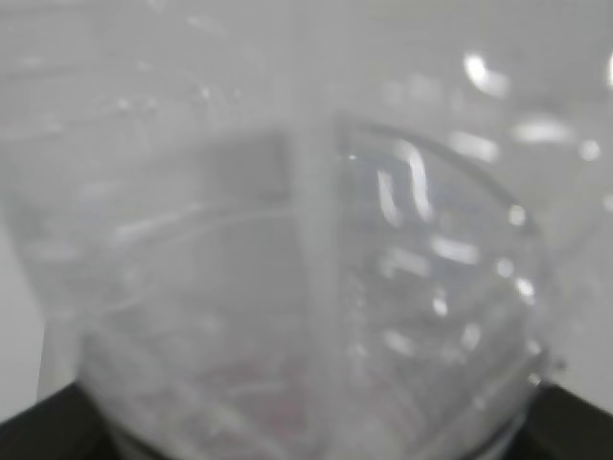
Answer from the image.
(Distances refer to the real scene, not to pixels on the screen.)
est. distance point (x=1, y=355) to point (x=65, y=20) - 10.6 inches
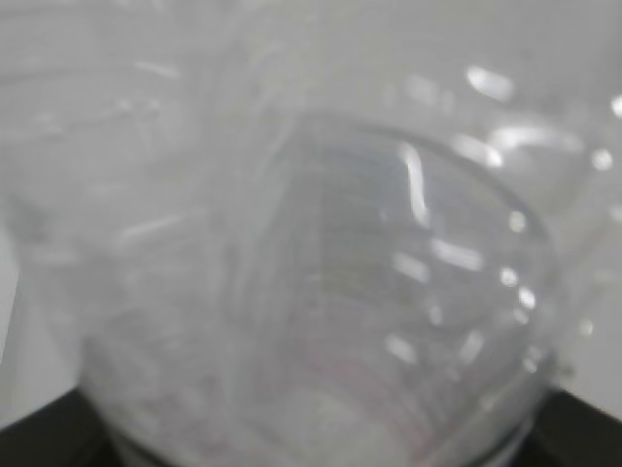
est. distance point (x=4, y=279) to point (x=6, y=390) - 3.3 inches
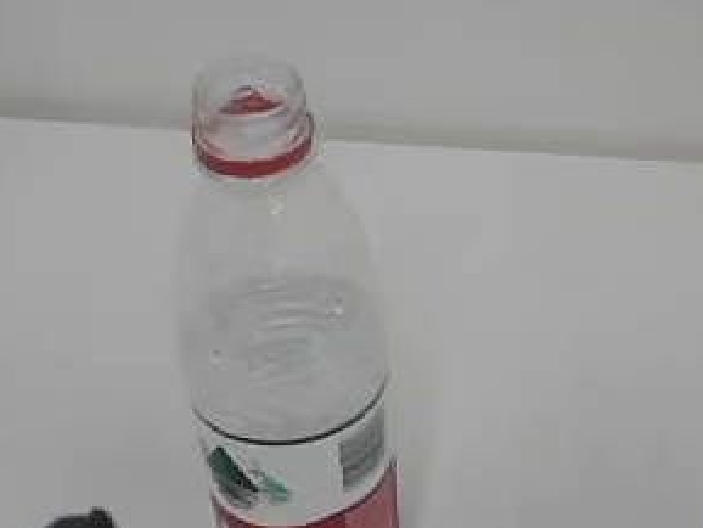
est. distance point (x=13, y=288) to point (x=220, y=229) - 11.8 inches
